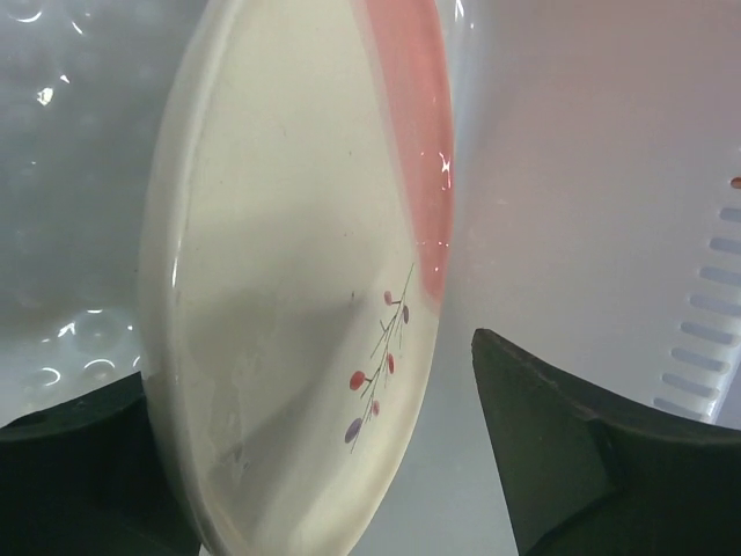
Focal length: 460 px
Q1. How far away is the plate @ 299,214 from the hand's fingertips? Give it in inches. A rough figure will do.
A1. 2 in

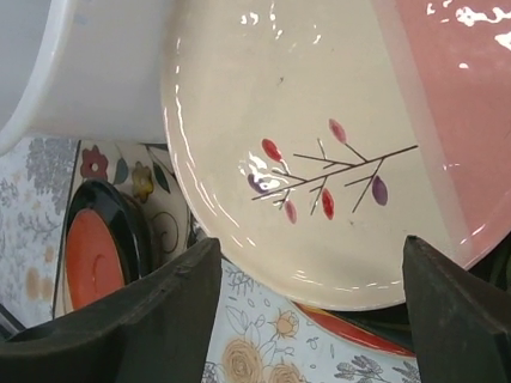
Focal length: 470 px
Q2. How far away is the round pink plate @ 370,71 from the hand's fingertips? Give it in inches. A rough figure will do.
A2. 3 in

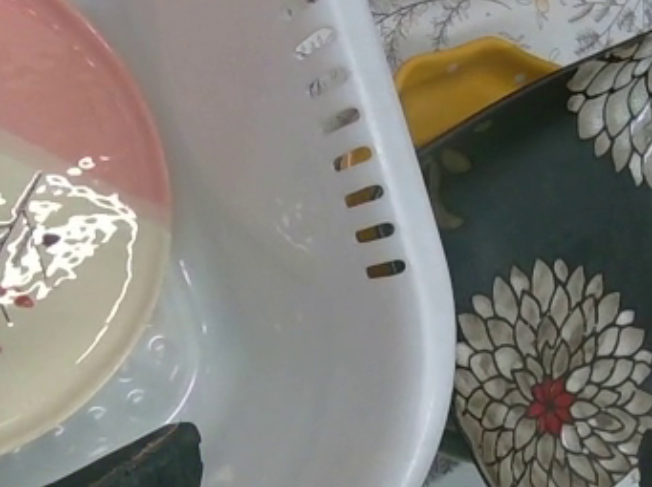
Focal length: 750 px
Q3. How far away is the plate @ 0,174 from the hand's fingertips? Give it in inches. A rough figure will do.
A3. 9 in

